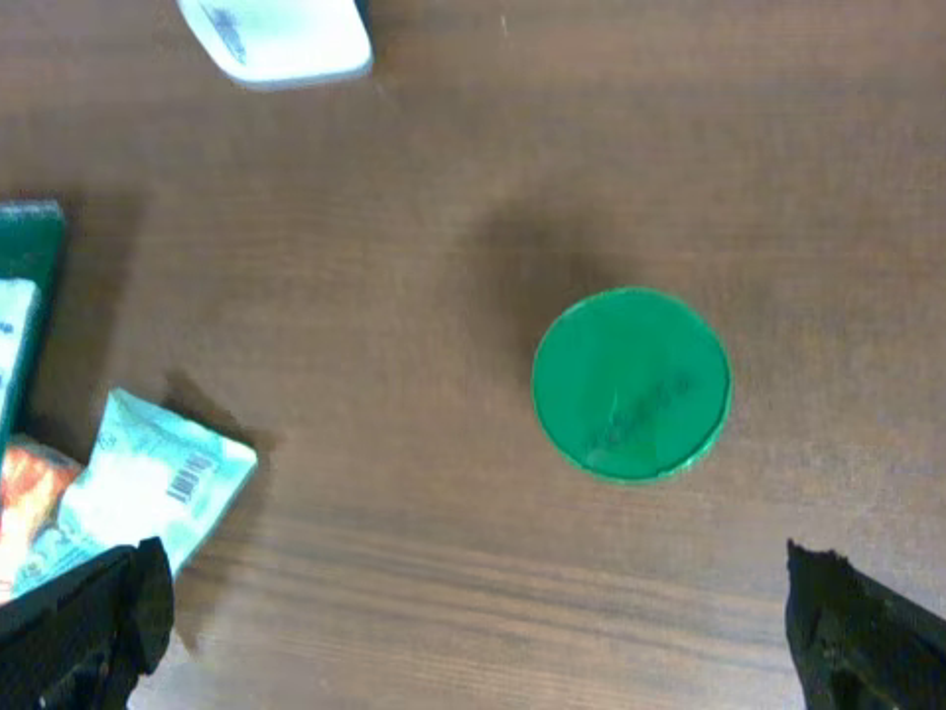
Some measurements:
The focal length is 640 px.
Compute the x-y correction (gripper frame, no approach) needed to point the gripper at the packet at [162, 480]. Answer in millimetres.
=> left by 146, down by 113
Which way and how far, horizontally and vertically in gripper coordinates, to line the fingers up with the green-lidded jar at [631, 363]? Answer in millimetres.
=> right by 56, down by 21
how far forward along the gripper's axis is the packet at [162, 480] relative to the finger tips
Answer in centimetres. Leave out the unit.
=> 18.1
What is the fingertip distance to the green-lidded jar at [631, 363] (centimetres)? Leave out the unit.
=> 13.4
